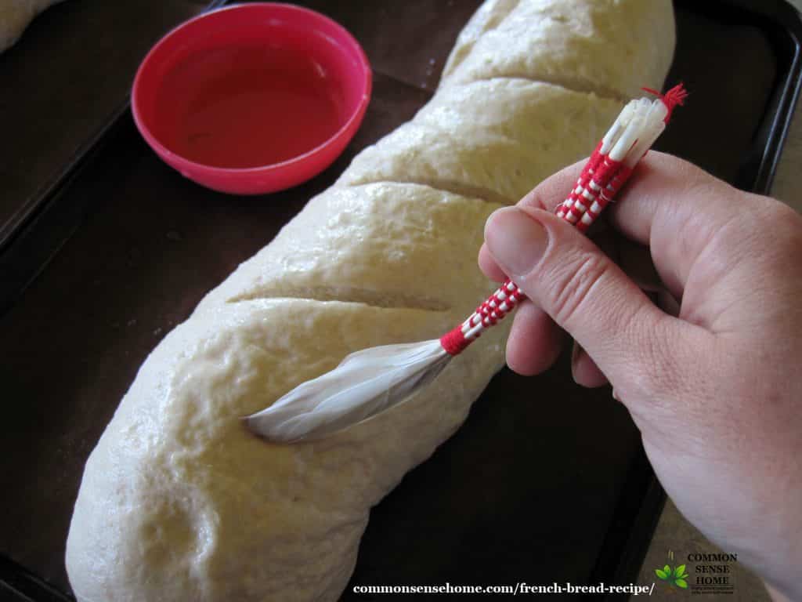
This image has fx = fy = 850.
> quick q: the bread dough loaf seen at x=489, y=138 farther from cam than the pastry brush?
Yes.
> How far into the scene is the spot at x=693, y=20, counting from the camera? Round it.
0.46 metres.
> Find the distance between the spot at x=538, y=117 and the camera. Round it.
0.34 metres.
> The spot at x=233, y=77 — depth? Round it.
0.43 metres.
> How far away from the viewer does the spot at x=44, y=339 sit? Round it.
0.37 metres.
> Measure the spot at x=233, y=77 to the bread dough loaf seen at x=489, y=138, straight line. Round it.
0.16 metres.
